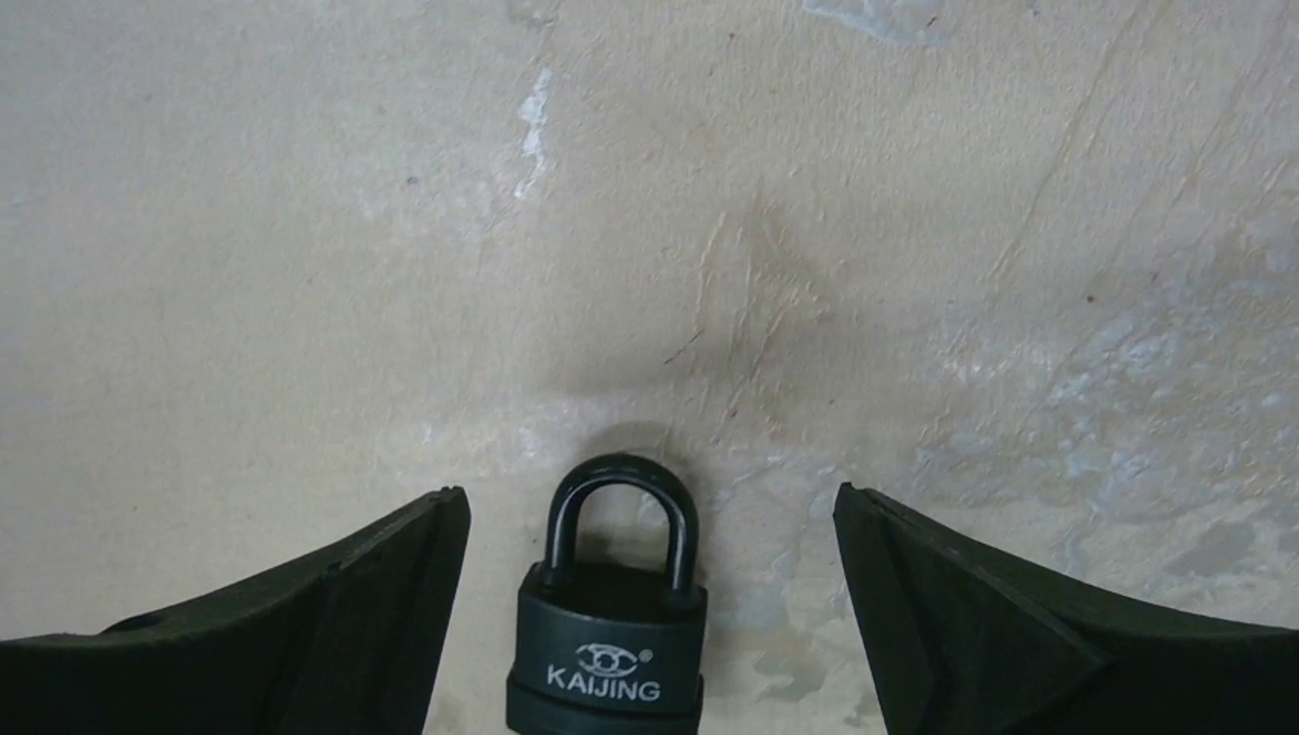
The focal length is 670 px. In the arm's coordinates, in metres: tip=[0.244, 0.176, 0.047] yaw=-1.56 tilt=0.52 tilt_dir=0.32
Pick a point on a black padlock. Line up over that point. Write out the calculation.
Black padlock: pixel (607, 680)
Going straight down, the gripper lands at: (670, 483)
Offset right in the image: about -0.016 m
Offset up in the image: about -0.055 m
Image right, in the arm's axes = (cos(yaw), sin(yaw)) = (cos(-1.56), sin(-1.56)) = (0.011, -1.000)
Image up, in the arm's axes = (-sin(yaw), cos(yaw)) = (1.000, 0.011)
Move = offset right * image right + offset up * image up = -0.016 * (0.011, -1.000) + (-0.055) * (1.000, 0.011) = (-0.055, 0.015) m
Goal = tip + move = (0.244, 0.176) + (-0.055, 0.015) = (0.189, 0.191) m
Length of the move = sqrt((-0.055)^2 + 0.015^2) = 0.057 m
Lined up to begin with (within 0.02 m)? 0.057 >= 0.02, so no
